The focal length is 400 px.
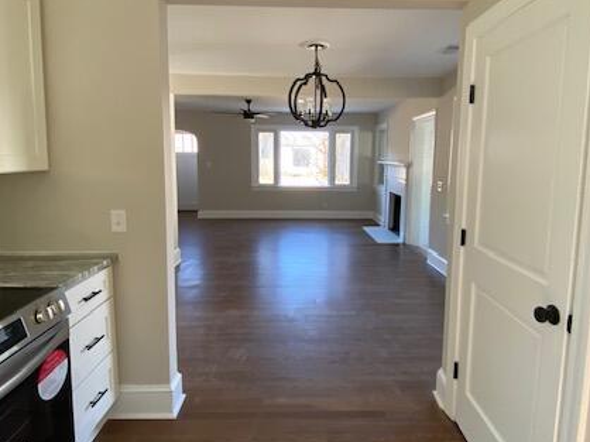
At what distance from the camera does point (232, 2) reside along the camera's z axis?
199 centimetres

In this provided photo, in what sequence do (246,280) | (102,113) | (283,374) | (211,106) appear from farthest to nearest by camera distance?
(211,106)
(246,280)
(283,374)
(102,113)

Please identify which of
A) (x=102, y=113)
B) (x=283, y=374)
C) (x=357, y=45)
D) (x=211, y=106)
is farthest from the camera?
(x=211, y=106)

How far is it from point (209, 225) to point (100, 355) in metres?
6.37

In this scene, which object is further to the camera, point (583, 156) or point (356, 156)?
point (356, 156)

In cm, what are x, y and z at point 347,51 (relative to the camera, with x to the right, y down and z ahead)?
(51, -165, 375)

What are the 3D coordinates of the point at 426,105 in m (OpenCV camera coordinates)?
(1.96, -1.73, 5.77)

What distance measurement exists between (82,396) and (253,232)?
5.73 m

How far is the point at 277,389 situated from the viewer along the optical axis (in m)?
2.55

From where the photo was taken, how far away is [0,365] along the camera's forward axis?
1.32 m

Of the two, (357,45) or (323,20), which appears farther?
(357,45)

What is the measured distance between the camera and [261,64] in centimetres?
430

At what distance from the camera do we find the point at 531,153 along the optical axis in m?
1.47

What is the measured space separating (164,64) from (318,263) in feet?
12.4

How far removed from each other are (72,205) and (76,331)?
667 millimetres

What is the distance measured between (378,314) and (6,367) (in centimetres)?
297

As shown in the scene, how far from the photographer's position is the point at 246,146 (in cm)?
904

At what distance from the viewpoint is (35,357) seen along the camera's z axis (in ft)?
4.86

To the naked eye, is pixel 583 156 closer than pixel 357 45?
Yes

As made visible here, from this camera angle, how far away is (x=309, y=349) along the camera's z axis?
10.0ft

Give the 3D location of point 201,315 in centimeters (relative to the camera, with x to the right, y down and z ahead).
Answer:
(-85, 84, 369)

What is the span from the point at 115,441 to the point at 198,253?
12.9ft

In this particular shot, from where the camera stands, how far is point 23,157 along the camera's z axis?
1.85 m
